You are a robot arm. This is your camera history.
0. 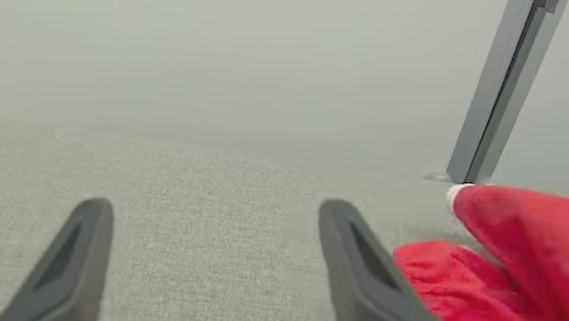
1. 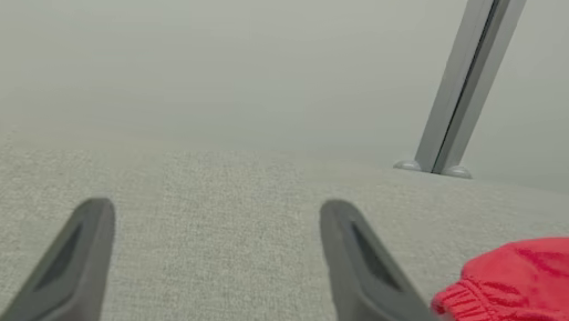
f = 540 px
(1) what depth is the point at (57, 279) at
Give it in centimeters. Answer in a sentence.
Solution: The range from the camera to the point at (57, 279) is 8.0 centimetres.
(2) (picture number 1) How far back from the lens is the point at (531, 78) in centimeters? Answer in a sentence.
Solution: The z-distance from the camera to the point at (531, 78) is 72.0 centimetres.
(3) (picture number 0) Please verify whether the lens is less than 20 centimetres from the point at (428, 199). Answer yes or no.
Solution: no
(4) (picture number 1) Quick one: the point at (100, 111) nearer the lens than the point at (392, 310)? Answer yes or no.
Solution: no
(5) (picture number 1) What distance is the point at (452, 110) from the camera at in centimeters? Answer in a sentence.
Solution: Relative to the camera, the point at (452, 110) sits at a depth of 73.7 centimetres.
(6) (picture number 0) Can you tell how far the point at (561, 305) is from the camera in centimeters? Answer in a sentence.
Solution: Along the camera's viewing axis, the point at (561, 305) is 25.1 centimetres out.
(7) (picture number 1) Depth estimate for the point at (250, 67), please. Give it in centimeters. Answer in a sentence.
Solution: From the lens, the point at (250, 67) is about 70.2 centimetres away.
